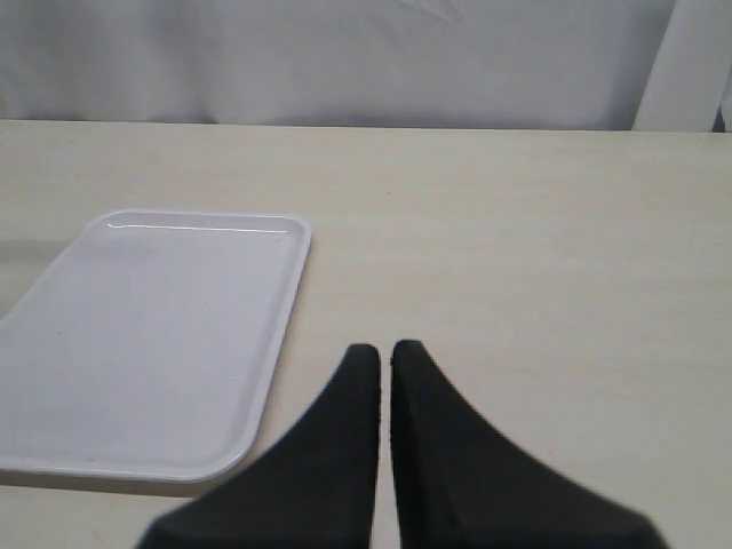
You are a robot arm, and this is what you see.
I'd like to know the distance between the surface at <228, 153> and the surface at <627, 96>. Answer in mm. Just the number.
441
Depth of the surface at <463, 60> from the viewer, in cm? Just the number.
61.1
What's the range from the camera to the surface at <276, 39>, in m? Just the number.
0.613
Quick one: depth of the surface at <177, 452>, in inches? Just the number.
12.4
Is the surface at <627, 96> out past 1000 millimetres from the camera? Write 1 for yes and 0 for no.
0
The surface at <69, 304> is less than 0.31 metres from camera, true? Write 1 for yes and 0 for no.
0
